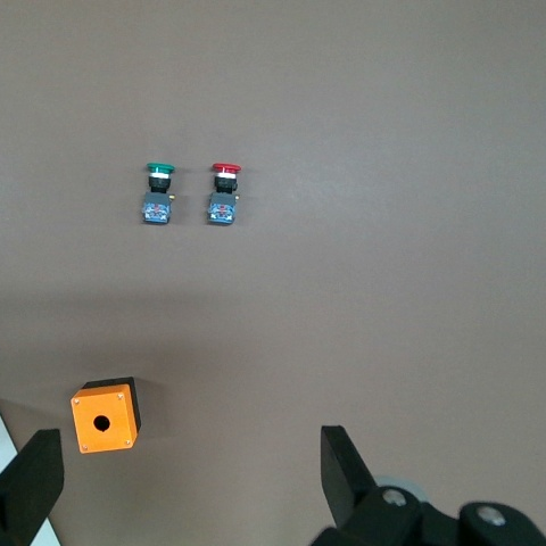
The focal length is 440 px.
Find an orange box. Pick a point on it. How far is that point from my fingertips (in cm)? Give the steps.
Where the fingertips would meet: at (192, 435), depth ≈ 16.4 cm
Orange box: at (106, 412), depth ≈ 58.1 cm
Ahead = object depth - fingertip depth = 58.1 - 16.4 = 41.7 cm
Right of the fingertips ≈ -14.1 cm
Down from the fingertips ≈ 12.2 cm
Total distance = √(ahead² + right² + down²) = √(41.7² + (-14.1)² + 12.2²) = 45.7 cm
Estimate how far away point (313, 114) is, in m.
0.595
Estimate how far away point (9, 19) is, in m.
0.585
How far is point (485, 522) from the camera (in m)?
0.093
